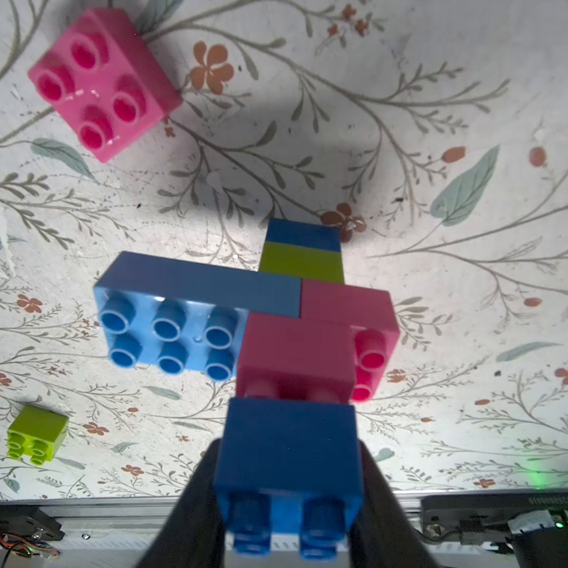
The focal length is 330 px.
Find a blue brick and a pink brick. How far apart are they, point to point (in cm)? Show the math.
Blue brick: at (173, 307), depth ≈ 10.2 cm
Pink brick: at (98, 75), depth ≈ 10.2 cm
Gap in the image plane ≈ 7.1 cm
Depth gap = 10.2 − 10.2 = 0.0 cm
Straight-line distance = √(gap in the image plane² + depth gap²) = √(7.1² + 0.0²) = 7.1 cm
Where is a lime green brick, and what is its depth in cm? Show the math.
Position in the image: (290, 260)
Opposite edges: (262, 256), (342, 268)
Size in the image = √((342 − 262)² + (268 − 256)²) = 81 px
True size ≈ 3.1 cm
Distance from the camera = focal length × true size ÷ size in the image = 330 × 3.1 ÷ 81 = 12.6 cm
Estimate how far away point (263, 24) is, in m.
0.108
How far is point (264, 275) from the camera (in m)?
0.114
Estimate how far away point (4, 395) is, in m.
0.241
